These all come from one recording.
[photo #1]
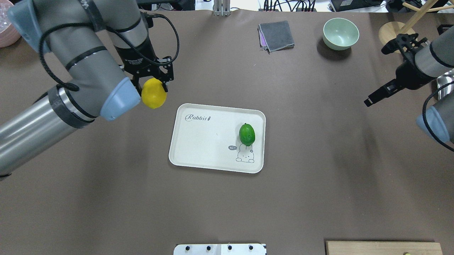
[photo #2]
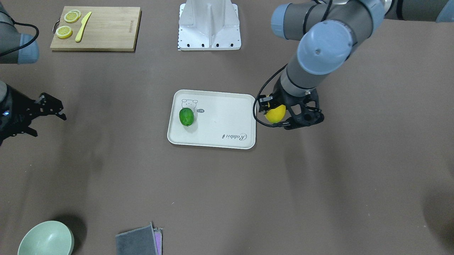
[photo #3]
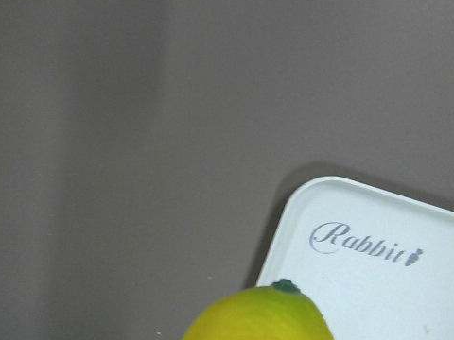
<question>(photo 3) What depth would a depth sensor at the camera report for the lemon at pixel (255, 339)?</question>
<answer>around 14.9 centimeters</answer>
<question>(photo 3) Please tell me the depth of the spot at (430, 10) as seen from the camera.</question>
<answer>around 32.3 centimeters</answer>
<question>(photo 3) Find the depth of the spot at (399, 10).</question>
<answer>around 32.3 centimeters</answer>
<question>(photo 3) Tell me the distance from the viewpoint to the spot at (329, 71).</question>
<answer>around 33.1 centimeters</answer>
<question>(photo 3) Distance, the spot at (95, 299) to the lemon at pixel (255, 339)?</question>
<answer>around 25.3 centimeters</answer>
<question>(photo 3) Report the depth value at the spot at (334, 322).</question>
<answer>around 37.2 centimeters</answer>
